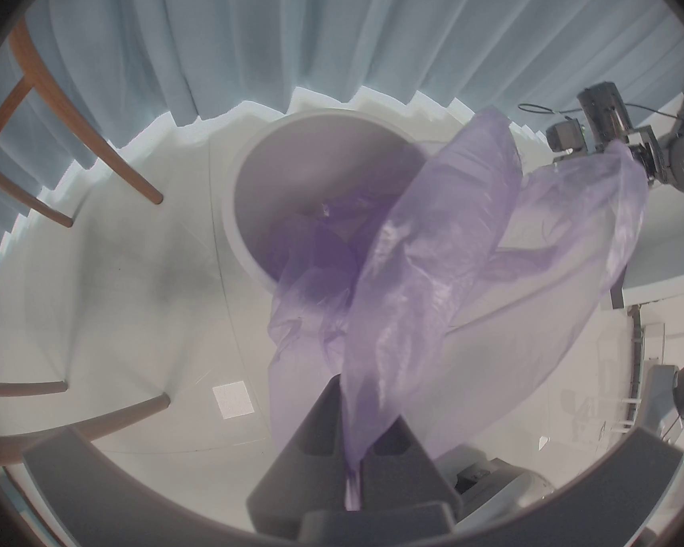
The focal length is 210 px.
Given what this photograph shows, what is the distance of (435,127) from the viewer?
55.5 cm

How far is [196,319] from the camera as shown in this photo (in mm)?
337

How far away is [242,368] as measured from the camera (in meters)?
0.334

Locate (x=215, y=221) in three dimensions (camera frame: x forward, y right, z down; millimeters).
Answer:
(378, -260, -105)

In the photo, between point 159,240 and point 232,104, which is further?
point 232,104

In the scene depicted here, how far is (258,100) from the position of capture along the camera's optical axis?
1.384 feet

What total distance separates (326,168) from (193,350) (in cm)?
38.7

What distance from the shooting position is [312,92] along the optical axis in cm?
46.6

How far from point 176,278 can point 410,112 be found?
794mm

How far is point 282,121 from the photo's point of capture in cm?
17.9

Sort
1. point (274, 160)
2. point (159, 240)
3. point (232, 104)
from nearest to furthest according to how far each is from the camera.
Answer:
1. point (274, 160)
2. point (159, 240)
3. point (232, 104)

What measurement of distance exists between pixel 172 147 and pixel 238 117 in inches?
7.49

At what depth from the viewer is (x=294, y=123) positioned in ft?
0.606

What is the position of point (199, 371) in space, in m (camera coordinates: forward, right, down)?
(0.318, -0.263, 0.181)

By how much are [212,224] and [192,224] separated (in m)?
0.047

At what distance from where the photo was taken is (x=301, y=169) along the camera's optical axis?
249mm

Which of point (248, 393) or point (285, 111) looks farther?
point (285, 111)

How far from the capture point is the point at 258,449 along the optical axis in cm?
30.1

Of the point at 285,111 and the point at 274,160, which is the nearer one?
the point at 274,160

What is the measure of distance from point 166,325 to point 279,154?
37.3 centimetres

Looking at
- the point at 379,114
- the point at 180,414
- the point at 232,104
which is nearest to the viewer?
the point at 180,414

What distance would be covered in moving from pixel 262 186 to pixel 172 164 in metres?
0.396

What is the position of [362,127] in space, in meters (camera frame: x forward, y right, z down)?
(0.207, 0.022, -0.168)
